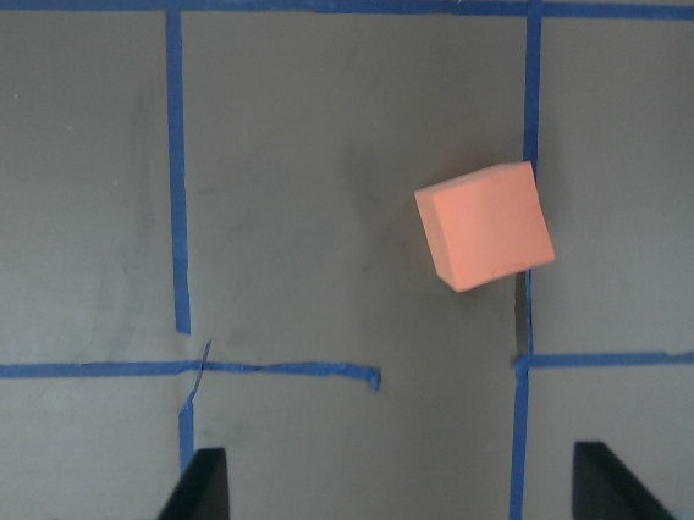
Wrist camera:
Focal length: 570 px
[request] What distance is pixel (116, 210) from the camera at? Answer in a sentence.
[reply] The camera is 38.1 centimetres from pixel (116, 210).
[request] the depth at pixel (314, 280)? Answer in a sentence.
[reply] I'd say 39.4 centimetres.
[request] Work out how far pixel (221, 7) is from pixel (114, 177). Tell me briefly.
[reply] Roughly 13.1 centimetres in a straight line.
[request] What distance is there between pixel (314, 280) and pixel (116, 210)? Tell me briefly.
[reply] 14.0 centimetres
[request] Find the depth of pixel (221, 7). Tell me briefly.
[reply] Around 36.5 centimetres.
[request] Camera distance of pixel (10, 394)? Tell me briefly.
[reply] 39.5 centimetres or so.
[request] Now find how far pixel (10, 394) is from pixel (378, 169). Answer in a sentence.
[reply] I'd say 29.7 centimetres.
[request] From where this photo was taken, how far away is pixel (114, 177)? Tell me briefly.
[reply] Around 37.7 centimetres.
